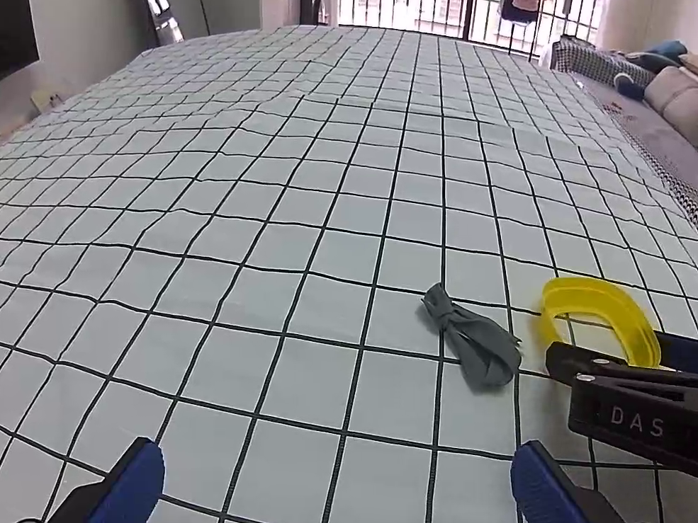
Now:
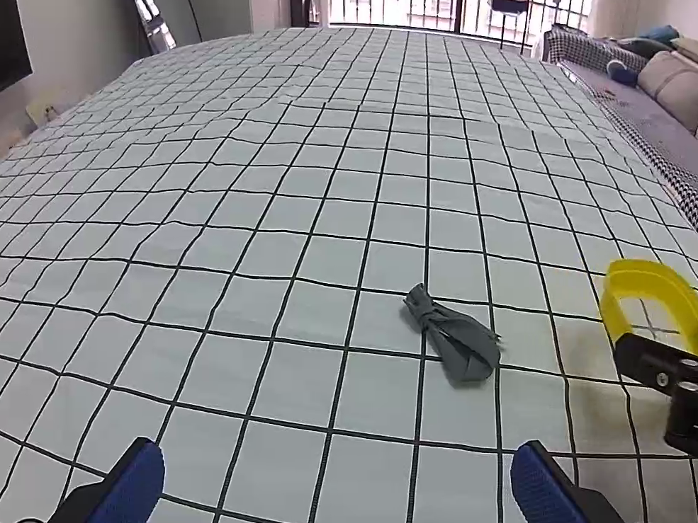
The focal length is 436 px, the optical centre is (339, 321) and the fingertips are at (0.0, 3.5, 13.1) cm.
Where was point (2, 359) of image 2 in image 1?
out of view
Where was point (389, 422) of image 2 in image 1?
[406, 426]
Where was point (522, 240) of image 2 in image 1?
[539, 244]
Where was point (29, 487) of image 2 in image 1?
[18, 482]
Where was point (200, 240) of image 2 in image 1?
[208, 230]
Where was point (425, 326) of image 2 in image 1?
[443, 327]
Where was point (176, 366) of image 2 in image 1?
[180, 359]
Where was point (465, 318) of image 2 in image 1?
[484, 320]
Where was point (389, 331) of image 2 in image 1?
[406, 331]
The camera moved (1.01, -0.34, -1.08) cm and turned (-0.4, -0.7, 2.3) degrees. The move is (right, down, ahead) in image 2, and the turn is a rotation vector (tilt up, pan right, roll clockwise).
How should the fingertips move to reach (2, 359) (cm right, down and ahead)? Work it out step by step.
Same point in image 1: out of view, so can't triangulate
Depth ≈ 21.6 cm
Right of the camera ≈ -21.5 cm
Down from the camera ≈ 2.4 cm
Offset = (right, down, depth) - fingertips = (-21.5, 2.4, 21.6) - (0.0, 3.5, 13.1) = (-21.5, -1.1, 8.5) cm
If I closed now, would that point be between the fingertips? no
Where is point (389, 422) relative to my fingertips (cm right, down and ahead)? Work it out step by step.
Same point in image 1: (406, 426)
Lens distortion: small
Corrected for the turn = (406, 426) rotated by (0.4, 0.7, -2.3) degrees = (415, 420)
Shift in x = 415 - 389 = 26 px
Pixels from centre = 415 - 339 = 76 px
Depth = (focal length * move right - pixels from centre * move ahead) / shift = (436 * 1.01 - 76 * (-1.08)) / 26 = (440.36 - (-82.08)) / 26 = 522.44 / 26 = 20.1 cm
Right of the camera ≈ 2.4 cm
Down from the camera ≈ 4.8 cm
Offset = (right, down, depth) - fingertips = (2.4, 4.8, 20.1) - (0.0, 3.5, 13.1) = (2.4, 1.3, 7.0) cm
If I closed now, would that point be between the fingertips? no
